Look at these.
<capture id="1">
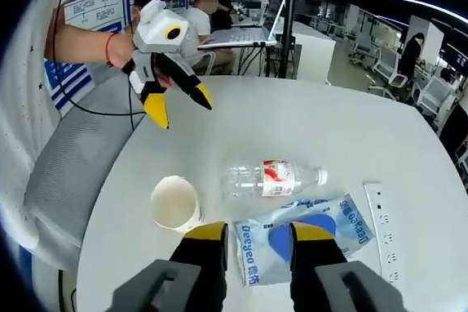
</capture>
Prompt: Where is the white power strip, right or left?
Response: Right

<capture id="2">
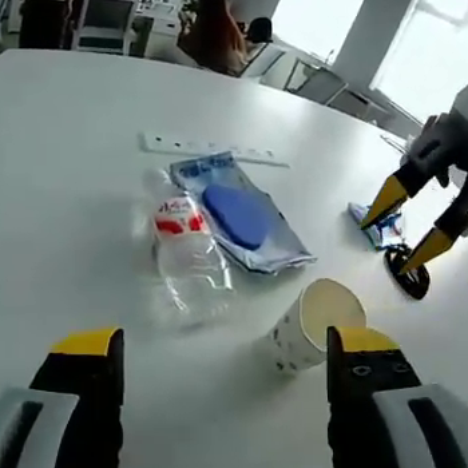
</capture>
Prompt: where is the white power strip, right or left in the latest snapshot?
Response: Left

